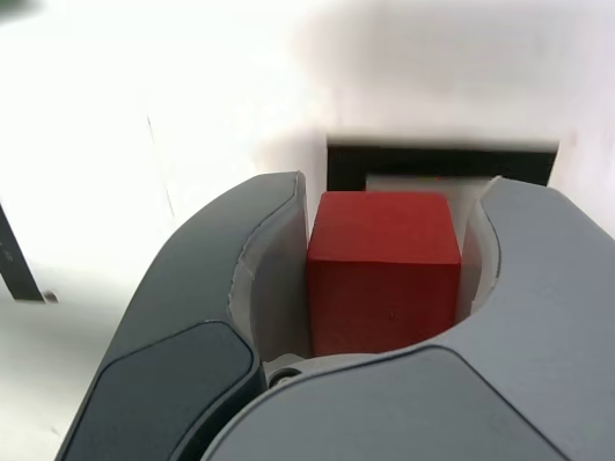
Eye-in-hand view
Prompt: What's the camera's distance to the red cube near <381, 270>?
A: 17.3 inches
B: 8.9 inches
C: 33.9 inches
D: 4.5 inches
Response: D

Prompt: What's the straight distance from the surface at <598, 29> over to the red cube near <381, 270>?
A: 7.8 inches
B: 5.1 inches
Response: B

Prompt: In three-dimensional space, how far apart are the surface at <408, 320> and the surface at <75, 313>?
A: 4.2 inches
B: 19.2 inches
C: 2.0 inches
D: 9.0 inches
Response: D

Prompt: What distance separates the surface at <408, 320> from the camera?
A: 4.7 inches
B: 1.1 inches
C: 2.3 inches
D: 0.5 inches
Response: A

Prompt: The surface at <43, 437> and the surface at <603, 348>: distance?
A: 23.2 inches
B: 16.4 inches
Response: B

